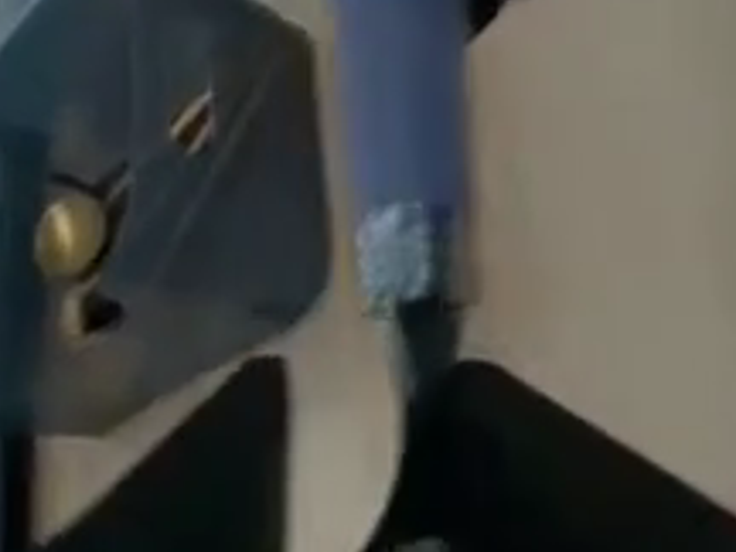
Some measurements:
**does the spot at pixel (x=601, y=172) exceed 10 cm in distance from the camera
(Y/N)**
Y.

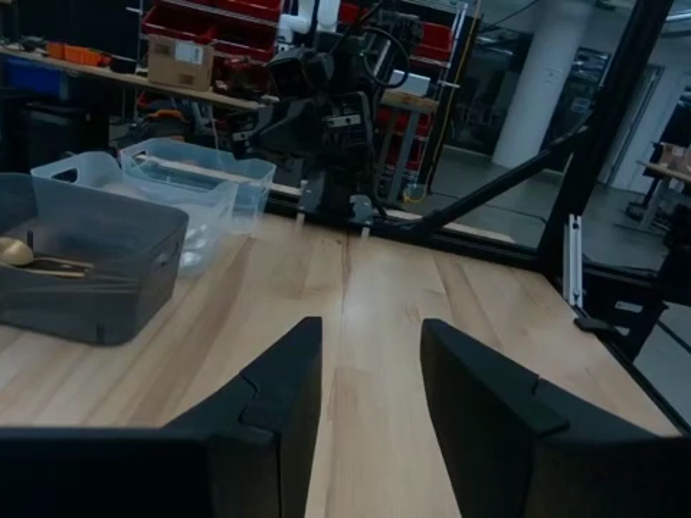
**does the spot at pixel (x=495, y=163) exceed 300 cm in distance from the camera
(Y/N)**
Y.

